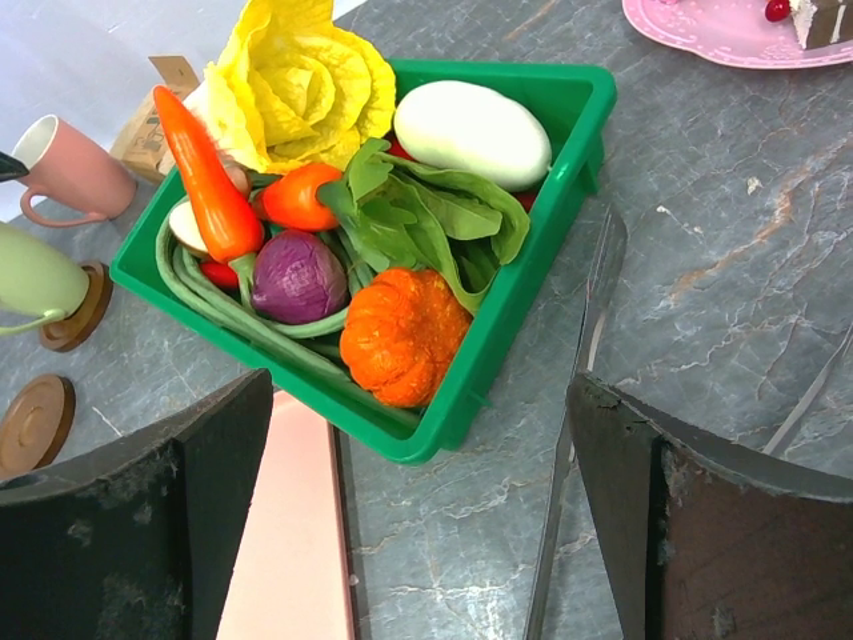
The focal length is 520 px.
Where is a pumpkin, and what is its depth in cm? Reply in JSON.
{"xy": [407, 326], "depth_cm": 27.3}
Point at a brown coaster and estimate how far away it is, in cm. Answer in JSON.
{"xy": [60, 336], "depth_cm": 55.6}
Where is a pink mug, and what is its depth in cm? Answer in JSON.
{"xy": [72, 172], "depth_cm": 55.7}
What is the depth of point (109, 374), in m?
0.509
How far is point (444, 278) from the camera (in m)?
0.294
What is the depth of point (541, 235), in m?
0.274
